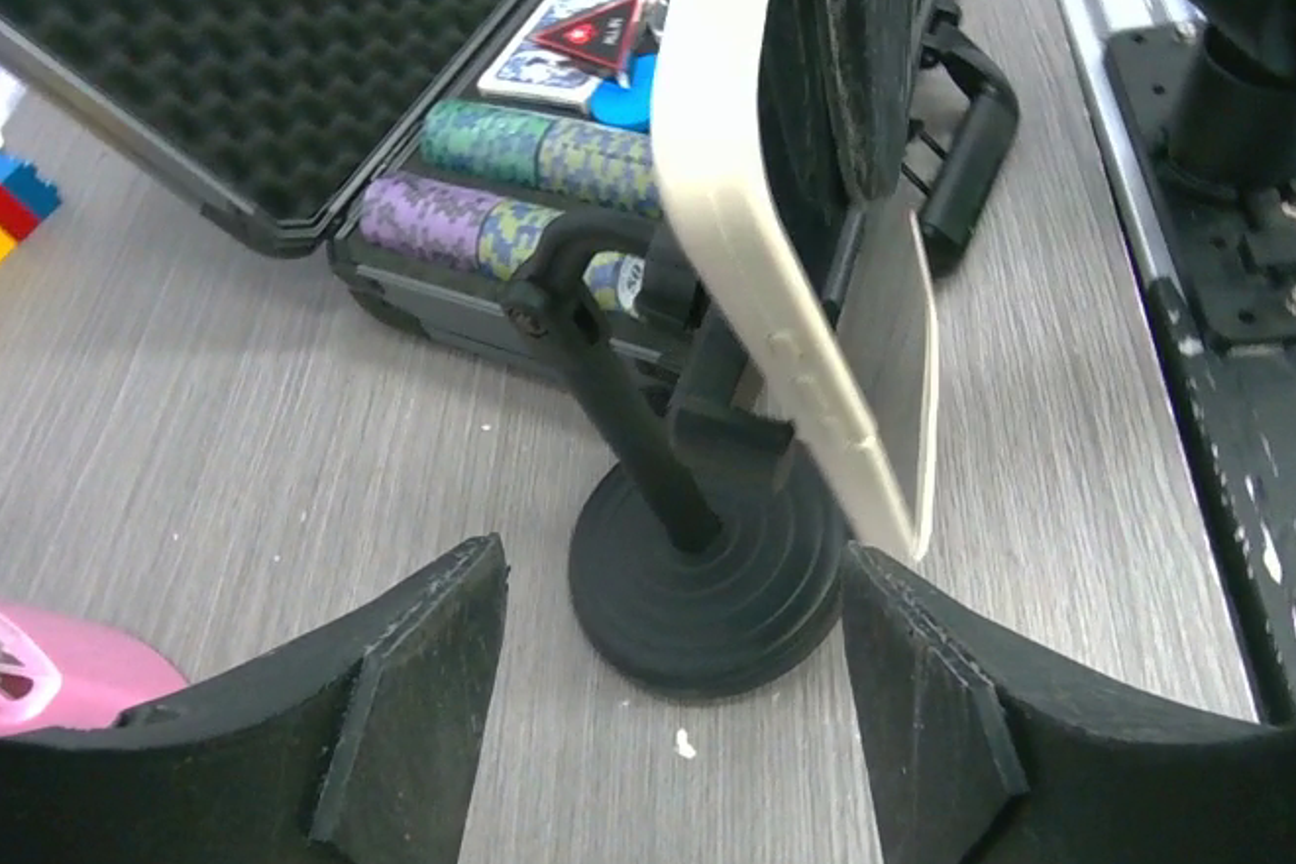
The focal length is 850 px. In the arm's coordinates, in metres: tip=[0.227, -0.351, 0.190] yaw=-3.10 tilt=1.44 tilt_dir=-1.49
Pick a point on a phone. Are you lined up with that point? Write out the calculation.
Phone: at (768, 305)
Spot straight below the gripper: (781, 771)
Gap right in the picture ~ 0.025 m
Gap up in the picture ~ 0.007 m
Picture right, in the arm's axes = (cos(yaw), sin(yaw)) = (cos(-3.10), sin(-3.10)) = (-0.999, -0.042)
Picture up, in the arm's axes = (-sin(yaw), cos(yaw)) = (0.042, -0.999)
Move = gap right * picture right + gap up * picture up = 0.025 * (-0.999, -0.042) + 0.007 * (0.042, -0.999) = (-0.025, -0.008) m
Target = tip + move = (0.227, -0.351) + (-0.025, -0.008) = (0.202, -0.359) m
Distance to move = sqrt((-0.025)**2 + (-0.008)**2) = 0.026 m
Lined up (within 0.02 m)? 0.026 >= 0.02, so no
